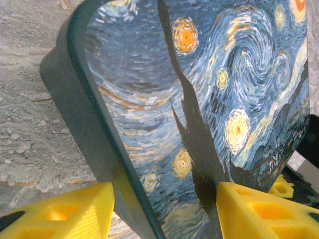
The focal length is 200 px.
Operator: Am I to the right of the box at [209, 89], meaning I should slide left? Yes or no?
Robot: No
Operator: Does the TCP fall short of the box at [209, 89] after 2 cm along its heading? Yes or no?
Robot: No
